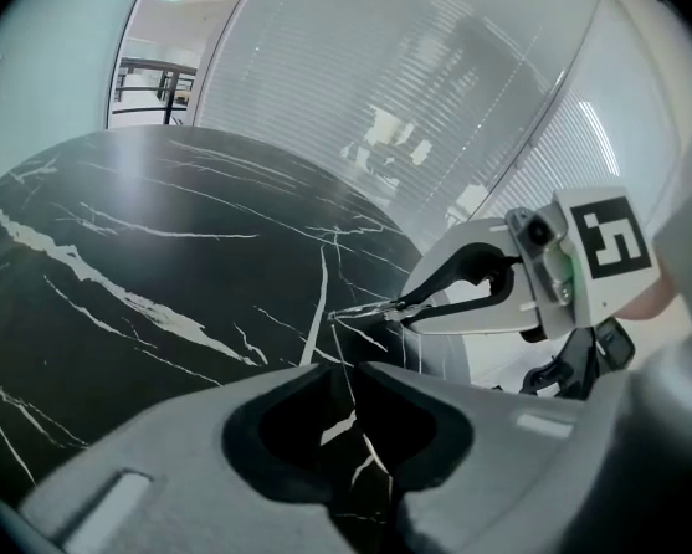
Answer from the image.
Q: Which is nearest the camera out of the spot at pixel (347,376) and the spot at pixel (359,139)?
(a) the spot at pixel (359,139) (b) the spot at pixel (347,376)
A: (b)
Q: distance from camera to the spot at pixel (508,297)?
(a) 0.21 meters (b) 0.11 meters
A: (b)
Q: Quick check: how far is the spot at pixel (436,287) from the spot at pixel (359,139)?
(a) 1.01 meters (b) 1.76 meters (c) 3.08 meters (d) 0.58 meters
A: (d)
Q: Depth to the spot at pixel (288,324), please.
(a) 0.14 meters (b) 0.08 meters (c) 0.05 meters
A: (a)
